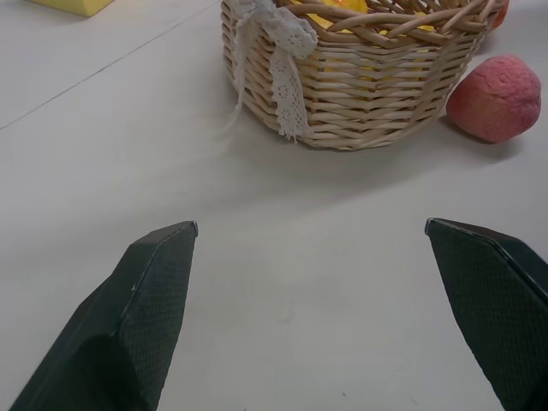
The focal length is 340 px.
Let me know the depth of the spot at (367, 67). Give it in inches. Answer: Depth: 8 in.
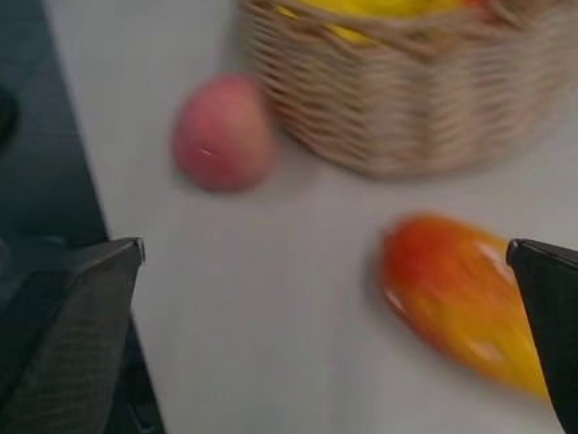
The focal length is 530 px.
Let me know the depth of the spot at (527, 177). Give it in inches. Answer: Depth: 12 in.
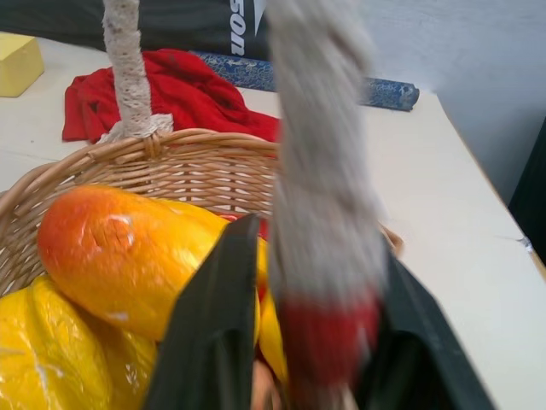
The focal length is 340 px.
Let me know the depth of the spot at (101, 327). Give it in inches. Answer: Depth: 6 in.
